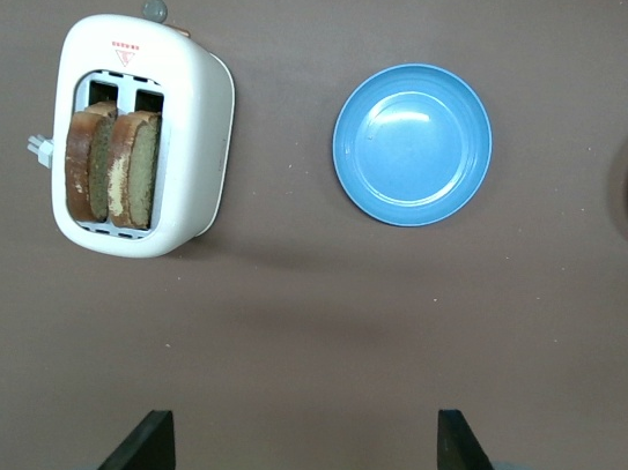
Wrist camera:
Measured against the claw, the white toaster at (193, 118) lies left.
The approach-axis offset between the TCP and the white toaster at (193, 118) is 26.5 cm.
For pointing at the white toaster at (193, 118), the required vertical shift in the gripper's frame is up.
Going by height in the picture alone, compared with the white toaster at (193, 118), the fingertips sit lower.
